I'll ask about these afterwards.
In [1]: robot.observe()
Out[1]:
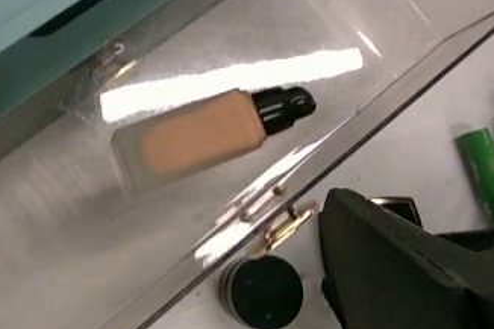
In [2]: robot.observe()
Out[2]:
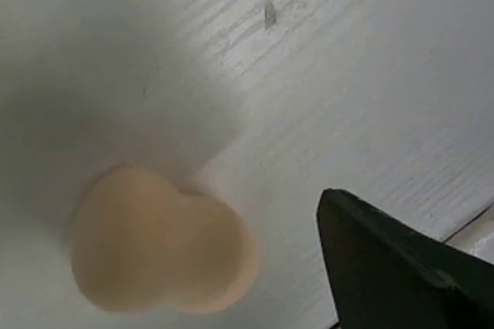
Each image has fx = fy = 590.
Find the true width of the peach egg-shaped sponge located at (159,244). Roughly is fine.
4 centimeters
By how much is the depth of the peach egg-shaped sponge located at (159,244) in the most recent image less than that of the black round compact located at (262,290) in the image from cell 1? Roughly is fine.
19 centimeters
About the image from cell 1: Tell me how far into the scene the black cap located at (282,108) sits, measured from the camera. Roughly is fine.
29 centimeters
